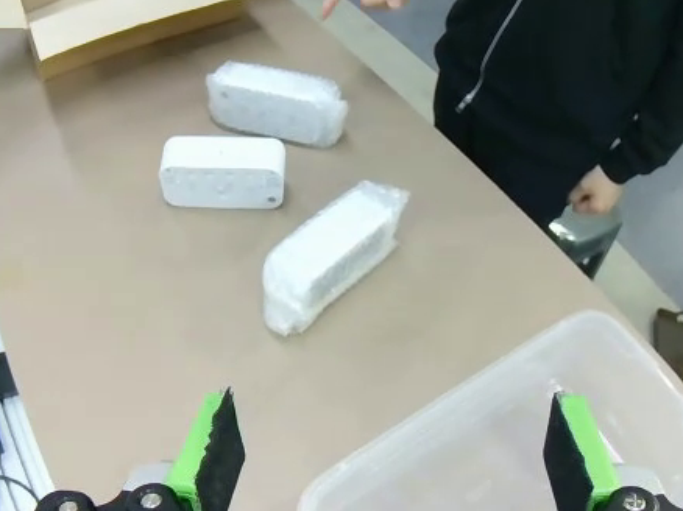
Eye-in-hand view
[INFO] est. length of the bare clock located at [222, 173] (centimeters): 13
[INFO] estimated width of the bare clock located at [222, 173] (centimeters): 8
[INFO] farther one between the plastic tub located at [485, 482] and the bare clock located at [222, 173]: bare clock
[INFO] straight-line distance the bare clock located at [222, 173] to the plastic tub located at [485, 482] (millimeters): 404
